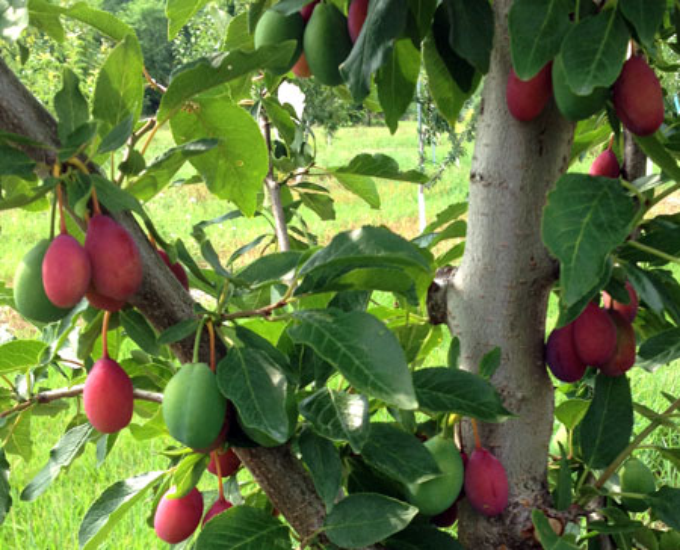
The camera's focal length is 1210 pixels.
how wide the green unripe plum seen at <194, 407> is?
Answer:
That'd be about 3.3 cm.
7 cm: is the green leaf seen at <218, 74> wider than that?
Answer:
no
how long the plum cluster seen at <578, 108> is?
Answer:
8.5 cm, roughly.
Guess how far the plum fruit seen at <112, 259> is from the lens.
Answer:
The camera is 59.6 cm from the plum fruit seen at <112, 259>.
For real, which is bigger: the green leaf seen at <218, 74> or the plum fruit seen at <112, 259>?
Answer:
It'd be the green leaf.
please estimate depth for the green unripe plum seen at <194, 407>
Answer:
It's 63.2 cm away.
